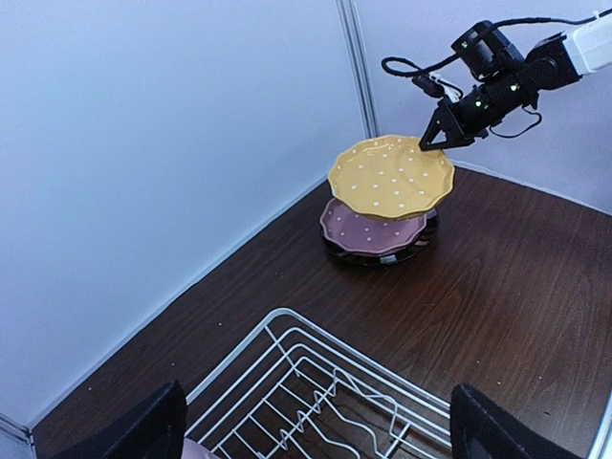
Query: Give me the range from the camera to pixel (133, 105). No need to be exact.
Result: about 0.45 metres
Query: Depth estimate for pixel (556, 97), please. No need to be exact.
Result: about 0.46 metres
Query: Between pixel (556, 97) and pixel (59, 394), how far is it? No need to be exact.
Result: about 1.17 metres
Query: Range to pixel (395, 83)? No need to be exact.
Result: about 0.74 metres
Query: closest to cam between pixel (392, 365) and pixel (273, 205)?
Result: pixel (392, 365)
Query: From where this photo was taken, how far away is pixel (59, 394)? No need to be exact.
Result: about 0.47 metres
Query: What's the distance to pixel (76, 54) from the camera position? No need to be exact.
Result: about 0.35 metres
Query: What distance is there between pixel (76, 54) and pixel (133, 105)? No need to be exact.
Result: about 0.14 metres
